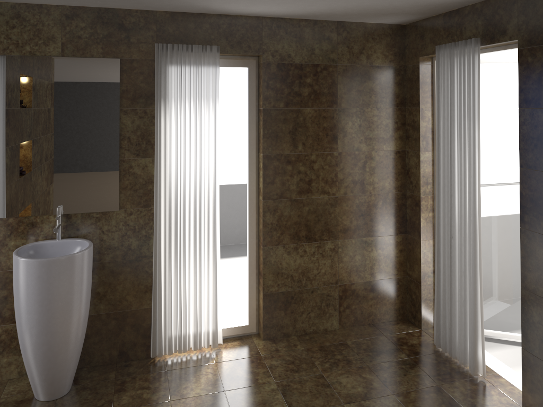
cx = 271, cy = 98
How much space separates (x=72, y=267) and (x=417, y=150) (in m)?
2.66

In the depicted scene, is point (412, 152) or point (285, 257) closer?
point (285, 257)

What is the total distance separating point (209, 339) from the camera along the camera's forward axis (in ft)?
11.1

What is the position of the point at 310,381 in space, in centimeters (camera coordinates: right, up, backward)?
(25, -185, -300)

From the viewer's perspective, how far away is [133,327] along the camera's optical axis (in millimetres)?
3252

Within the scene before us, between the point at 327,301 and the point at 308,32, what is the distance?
2.16 m

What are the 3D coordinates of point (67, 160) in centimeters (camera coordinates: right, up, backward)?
(-140, -43, -314)

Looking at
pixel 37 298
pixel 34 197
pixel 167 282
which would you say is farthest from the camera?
pixel 167 282

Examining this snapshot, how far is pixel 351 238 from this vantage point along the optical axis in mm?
3744

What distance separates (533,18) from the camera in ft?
8.73

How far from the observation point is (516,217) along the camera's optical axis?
3.56 m

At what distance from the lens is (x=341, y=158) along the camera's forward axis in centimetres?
373

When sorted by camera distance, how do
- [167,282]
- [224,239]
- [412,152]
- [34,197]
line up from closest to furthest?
[34,197], [167,282], [412,152], [224,239]

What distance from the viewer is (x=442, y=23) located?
136 inches

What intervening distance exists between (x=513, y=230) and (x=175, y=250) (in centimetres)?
259

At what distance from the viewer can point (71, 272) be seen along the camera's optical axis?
2769 millimetres

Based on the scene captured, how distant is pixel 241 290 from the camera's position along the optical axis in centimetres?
454

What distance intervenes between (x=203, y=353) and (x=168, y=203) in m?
1.13

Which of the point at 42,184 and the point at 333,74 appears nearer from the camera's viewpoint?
the point at 42,184

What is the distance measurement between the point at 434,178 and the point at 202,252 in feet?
6.34

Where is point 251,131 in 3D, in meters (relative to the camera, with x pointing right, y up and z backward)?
(-0.16, -0.27, -3.63)

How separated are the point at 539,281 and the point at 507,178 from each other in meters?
1.10

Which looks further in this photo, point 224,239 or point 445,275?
point 224,239
